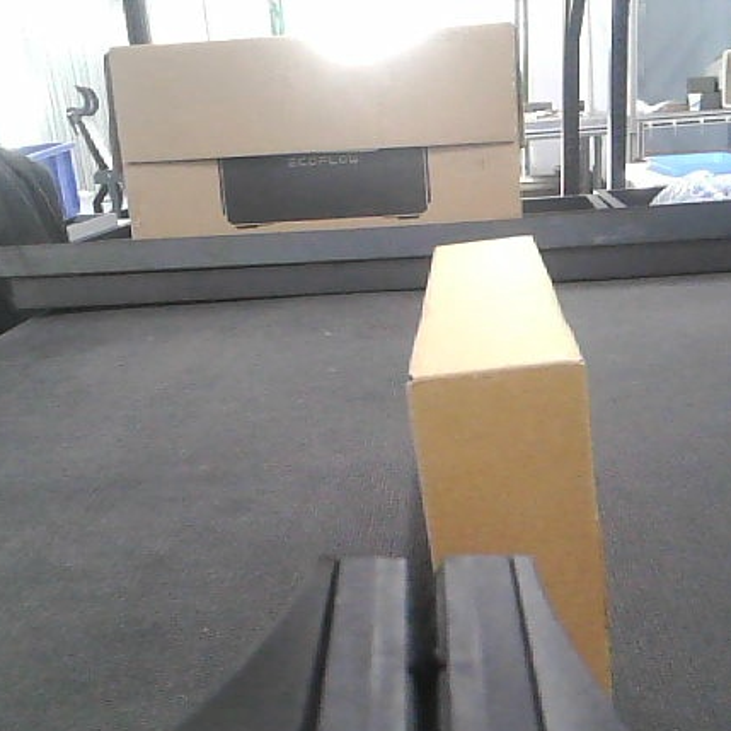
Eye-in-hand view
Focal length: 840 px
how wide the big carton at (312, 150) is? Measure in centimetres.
I'd say 20 cm.
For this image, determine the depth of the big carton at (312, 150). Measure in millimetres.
About 972 mm from the camera.
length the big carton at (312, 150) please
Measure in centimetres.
Somewhere around 46 cm.
